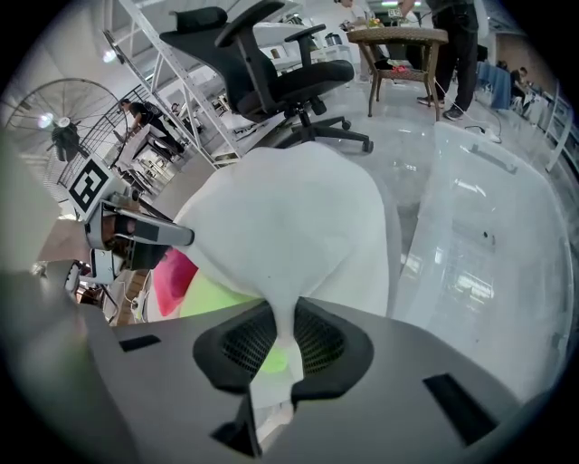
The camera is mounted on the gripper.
[request] how far apart pixel x=237, y=162 and pixel x=393, y=187
A) 1046 millimetres
B) 1615 millimetres
C) 677 millimetres
[reply] C
[request] how far apart pixel x=375, y=187 and pixel x=393, y=275
A) 95 millimetres
B) 264 millimetres
C) 57 millimetres
D) 158 millimetres
[reply] D
[request] how far apart pixel x=411, y=287 and pixel x=414, y=256
A) 99 millimetres
B) 170 millimetres
[reply] A
[request] how far away is pixel x=393, y=187 from the camera in this shot
A) 471 millimetres
B) 219 millimetres
[reply] A
